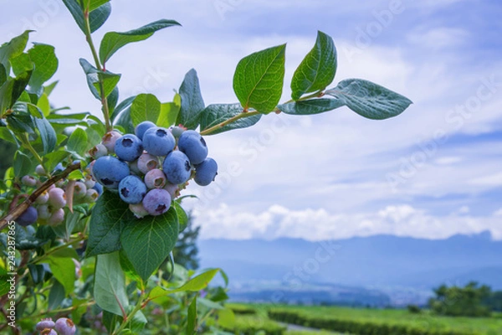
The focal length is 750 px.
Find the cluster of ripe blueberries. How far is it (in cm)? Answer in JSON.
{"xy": [151, 165], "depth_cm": 31.2}
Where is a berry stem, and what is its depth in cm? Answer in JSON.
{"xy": [99, 69], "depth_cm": 35.3}
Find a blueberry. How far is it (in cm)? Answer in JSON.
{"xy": [110, 171], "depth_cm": 31.1}
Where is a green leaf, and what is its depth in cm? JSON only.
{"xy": [370, 99], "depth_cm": 34.1}
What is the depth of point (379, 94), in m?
0.343
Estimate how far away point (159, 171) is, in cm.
30.9
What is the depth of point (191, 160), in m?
0.315
